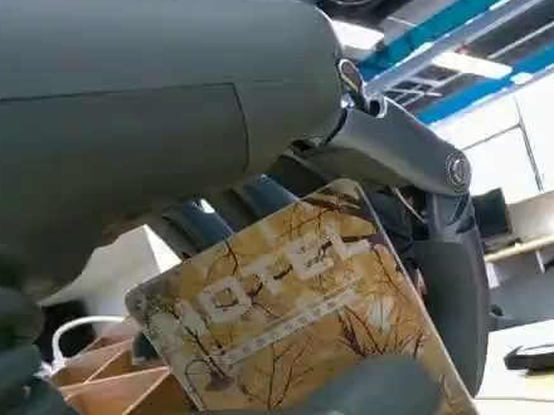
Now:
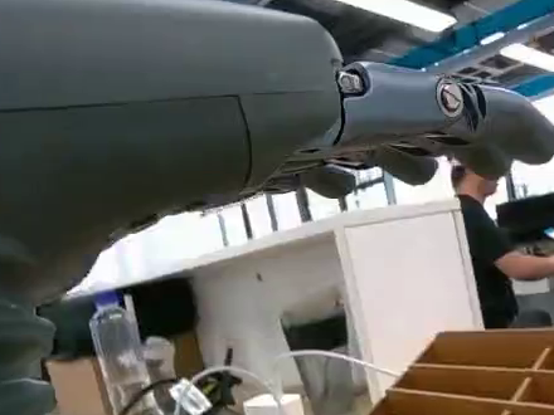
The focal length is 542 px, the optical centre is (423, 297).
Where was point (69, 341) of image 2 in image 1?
out of view
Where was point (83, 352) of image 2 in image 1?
out of view
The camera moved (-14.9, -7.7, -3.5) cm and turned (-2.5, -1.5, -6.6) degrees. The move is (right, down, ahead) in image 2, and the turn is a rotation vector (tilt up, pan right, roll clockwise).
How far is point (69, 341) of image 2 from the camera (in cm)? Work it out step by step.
In image 1: out of view, so can't triangulate
Depth by eye ≈ 100.7 cm
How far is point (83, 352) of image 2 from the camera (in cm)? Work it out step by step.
In image 1: out of view, so can't triangulate
Depth by eye ≈ 100.2 cm
